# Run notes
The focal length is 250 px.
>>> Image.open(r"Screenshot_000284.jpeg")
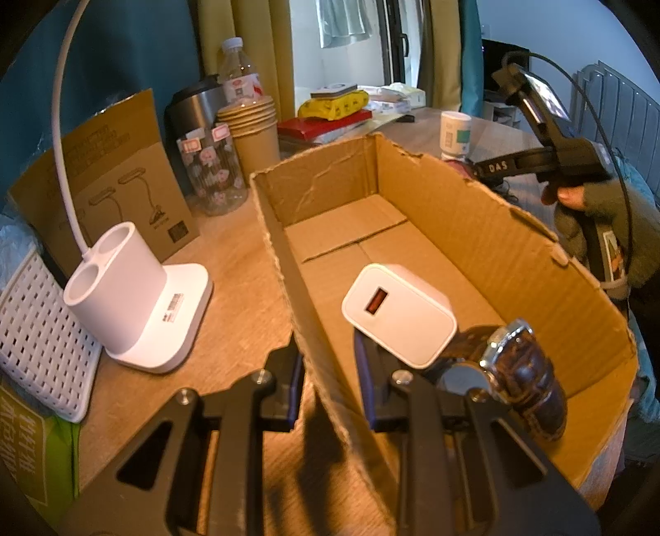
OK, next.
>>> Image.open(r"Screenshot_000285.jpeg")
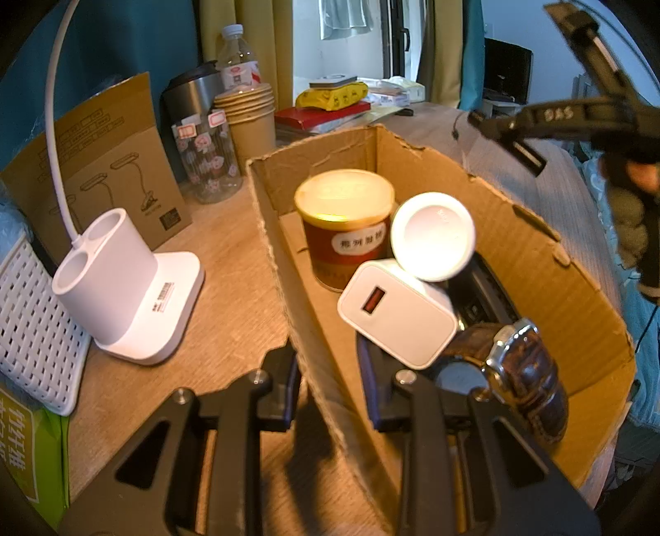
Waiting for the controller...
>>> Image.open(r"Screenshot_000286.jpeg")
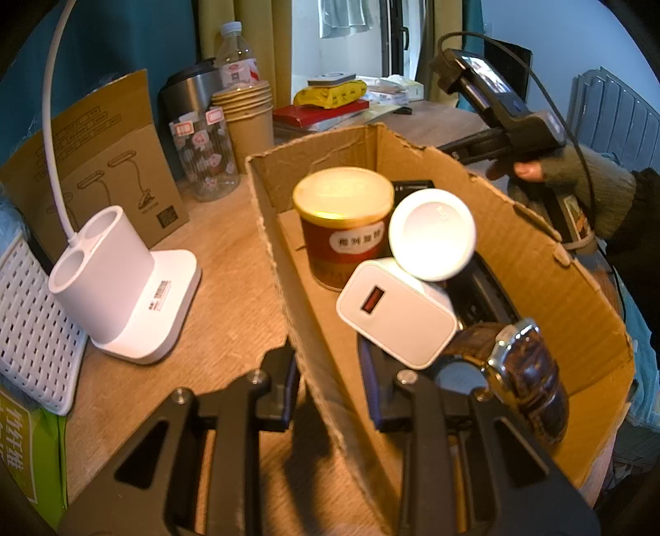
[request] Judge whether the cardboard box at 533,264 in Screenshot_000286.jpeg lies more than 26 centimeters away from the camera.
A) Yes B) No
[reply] B
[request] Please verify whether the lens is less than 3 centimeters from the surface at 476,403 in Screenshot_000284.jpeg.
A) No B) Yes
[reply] A
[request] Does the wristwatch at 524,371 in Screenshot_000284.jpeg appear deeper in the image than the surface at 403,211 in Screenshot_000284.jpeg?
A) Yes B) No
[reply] B
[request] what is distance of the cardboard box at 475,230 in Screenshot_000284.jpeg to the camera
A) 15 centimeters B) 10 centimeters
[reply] A
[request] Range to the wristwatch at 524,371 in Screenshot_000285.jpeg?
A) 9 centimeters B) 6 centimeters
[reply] B
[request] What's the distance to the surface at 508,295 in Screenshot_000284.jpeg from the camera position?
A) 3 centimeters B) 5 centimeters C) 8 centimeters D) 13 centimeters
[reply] D
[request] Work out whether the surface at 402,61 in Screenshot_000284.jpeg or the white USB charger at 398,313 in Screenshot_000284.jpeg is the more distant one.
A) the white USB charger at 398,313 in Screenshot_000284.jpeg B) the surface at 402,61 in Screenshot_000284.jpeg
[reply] B
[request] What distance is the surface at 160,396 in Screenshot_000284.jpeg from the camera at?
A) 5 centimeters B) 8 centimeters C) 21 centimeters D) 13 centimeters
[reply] D
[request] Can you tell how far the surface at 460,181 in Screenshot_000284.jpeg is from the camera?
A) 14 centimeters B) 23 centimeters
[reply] A
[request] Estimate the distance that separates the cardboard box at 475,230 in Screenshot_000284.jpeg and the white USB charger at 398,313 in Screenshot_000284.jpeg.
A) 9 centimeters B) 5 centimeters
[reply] A
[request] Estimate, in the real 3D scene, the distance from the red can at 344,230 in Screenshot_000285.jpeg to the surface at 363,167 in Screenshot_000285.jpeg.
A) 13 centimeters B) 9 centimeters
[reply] A
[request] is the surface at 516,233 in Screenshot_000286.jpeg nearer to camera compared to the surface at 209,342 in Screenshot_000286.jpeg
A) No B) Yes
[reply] B
